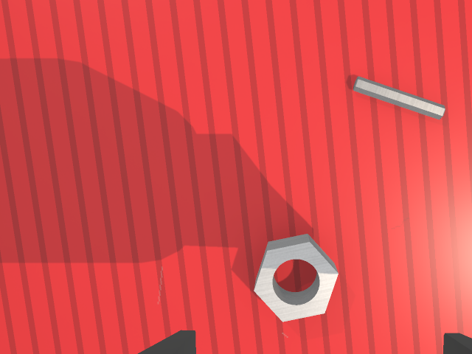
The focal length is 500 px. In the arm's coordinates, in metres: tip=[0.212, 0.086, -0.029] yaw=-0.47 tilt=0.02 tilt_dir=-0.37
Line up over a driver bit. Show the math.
Driver bit: pixel (399, 98)
Where the gripper would land: (308, 281)
Offset right in the picture ≈ 0.038 m
Offset up in the picture ≈ 0.083 m
Picture right, in the arm's axes = (cos(yaw), sin(yaw)) = (cos(-0.47), sin(-0.47)) = (0.892, -0.453)
Picture up, in the arm's axes = (-sin(yaw), cos(yaw)) = (0.453, 0.892)
Move = offset right × picture right + offset up × picture up = 0.038 × (0.892, -0.453) + 0.083 × (0.453, 0.892) = (0.071, 0.057) m
New position = tip + move = (0.212, 0.086) + (0.071, 0.057) = (0.283, 0.143) m
Length of the move = √(0.071² + 0.057²) = 0.091 m
Lined up already (within 0.02 m)? 0.091 ≥ 0.02, so no
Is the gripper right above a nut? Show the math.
Nut: pixel (296, 300)
Where the gripper would land: (308, 281)
Offset right in the picture ≈ -0.006 m
Offset up in the picture ≈ -0.005 m
Picture right, in the arm's axes = (cos(yaw), sin(yaw)) = (cos(-0.47), sin(-0.47)) = (0.892, -0.453)
Picture up, in the arm's axes = (-sin(yaw), cos(yaw)) = (0.453, 0.892)
Move = offset right × picture right + offset up × picture up = -0.006 × (0.892, -0.453) + (-0.005) × (0.453, 0.892) = (-0.008, -0.002) m
New position = tip + move = (0.212, 0.086) + (-0.008, -0.002) = (0.204, 0.084) m
Length of the move = √((-0.008)² + (-0.002)²) = 0.008 m
Lined up (within 0.02 m)? 0.008 < 0.02, so yes
